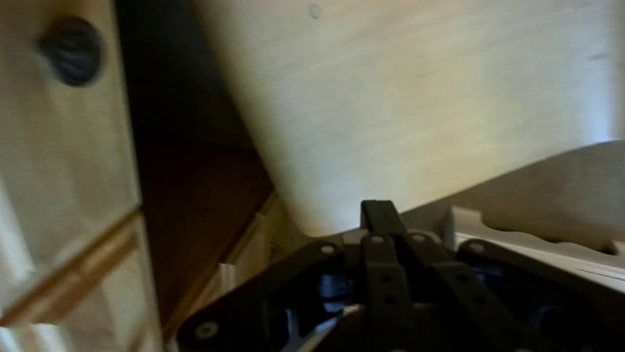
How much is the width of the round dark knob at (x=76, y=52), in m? approximately 0.027 meters
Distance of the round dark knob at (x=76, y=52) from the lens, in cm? approximately 16.1 centimeters
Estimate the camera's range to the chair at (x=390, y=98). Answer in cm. approximately 39.8 centimeters
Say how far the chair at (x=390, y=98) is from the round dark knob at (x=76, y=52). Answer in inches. approximately 12.0 inches
